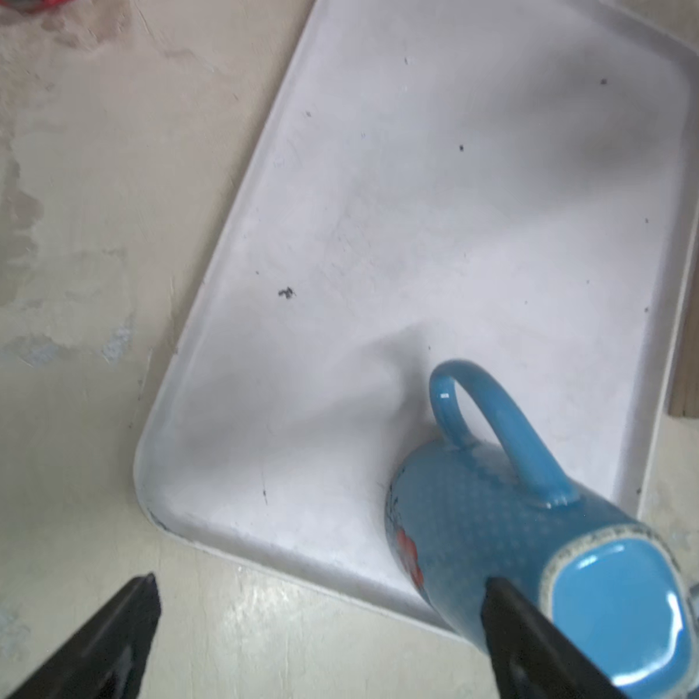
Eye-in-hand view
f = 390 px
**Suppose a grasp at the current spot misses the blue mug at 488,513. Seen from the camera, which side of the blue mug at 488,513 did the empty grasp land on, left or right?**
Left

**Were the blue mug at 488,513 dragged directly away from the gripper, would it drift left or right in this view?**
Right

